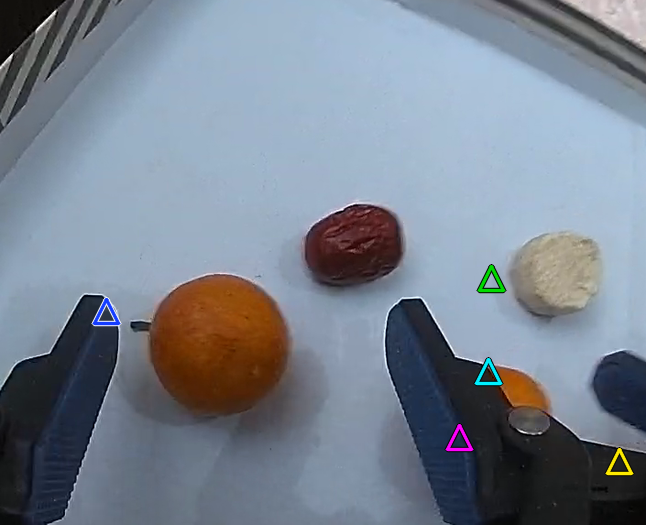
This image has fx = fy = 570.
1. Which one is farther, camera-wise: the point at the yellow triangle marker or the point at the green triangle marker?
the point at the green triangle marker
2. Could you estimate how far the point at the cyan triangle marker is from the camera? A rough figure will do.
Close to 98 mm.
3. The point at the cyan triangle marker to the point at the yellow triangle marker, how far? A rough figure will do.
It comes to 30 mm.
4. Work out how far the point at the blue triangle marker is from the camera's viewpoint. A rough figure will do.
It's roughly 112 mm from the lens.
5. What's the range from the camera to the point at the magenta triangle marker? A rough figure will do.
It's roughly 83 mm from the lens.
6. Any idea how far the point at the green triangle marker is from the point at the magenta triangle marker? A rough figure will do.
The distance is about 99 mm.
